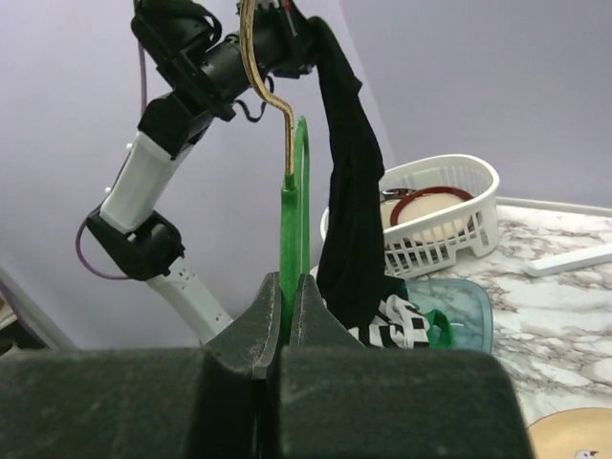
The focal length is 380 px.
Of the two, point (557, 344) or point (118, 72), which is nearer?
point (557, 344)

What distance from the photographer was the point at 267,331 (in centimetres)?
8.8

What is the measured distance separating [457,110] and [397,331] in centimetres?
64.7

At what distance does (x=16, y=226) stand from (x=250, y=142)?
528mm

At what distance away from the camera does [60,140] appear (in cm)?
72.7

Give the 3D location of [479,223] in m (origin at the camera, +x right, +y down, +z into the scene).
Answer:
(0.355, -0.017, 0.776)

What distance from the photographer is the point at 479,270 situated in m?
0.804

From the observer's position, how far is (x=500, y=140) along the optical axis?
3.009 feet

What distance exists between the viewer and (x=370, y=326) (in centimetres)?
61.5

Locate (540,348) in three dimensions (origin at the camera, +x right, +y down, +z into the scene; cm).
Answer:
(37.2, 18.8, 59.5)

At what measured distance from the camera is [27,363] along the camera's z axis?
1.32 inches

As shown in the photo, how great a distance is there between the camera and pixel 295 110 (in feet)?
3.334

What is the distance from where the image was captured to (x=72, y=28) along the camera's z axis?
70.5cm

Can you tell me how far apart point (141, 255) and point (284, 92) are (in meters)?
0.618

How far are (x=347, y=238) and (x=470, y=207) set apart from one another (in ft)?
1.056

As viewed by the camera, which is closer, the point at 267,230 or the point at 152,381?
the point at 152,381

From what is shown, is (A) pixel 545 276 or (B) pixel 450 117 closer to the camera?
(A) pixel 545 276
